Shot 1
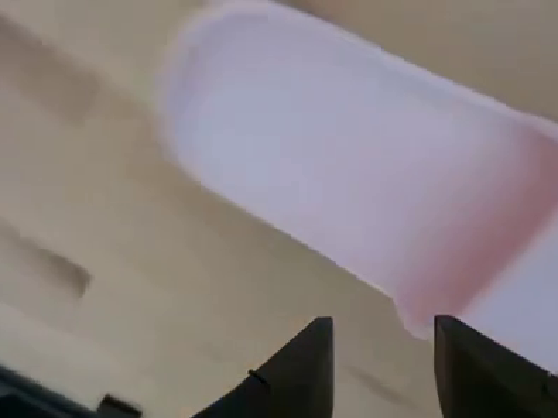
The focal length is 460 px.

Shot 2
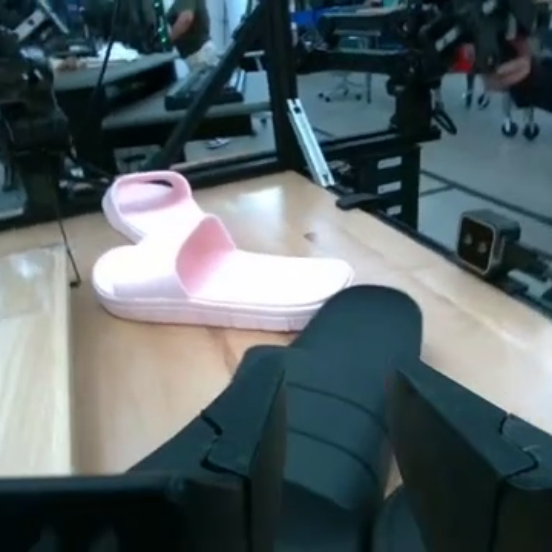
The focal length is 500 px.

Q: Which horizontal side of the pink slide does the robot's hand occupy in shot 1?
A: Left
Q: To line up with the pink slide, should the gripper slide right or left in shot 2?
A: Left
